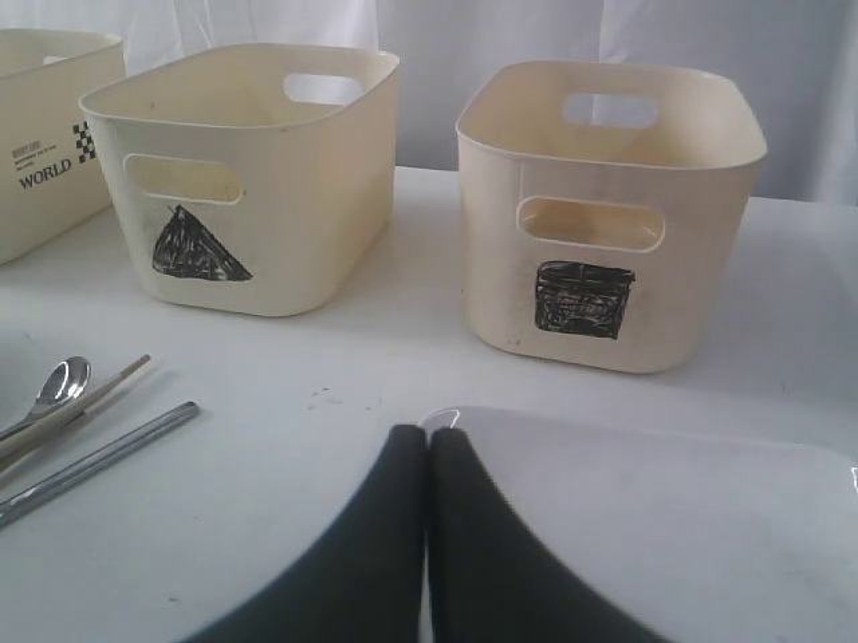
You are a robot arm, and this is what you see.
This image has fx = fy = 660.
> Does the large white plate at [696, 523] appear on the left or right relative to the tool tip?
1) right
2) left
1) right
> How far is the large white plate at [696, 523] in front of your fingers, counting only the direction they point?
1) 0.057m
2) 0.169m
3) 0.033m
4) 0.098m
2) 0.169m
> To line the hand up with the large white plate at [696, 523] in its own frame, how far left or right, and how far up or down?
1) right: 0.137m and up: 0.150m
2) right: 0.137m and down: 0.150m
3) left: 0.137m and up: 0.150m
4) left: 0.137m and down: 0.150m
2) right: 0.137m and down: 0.150m
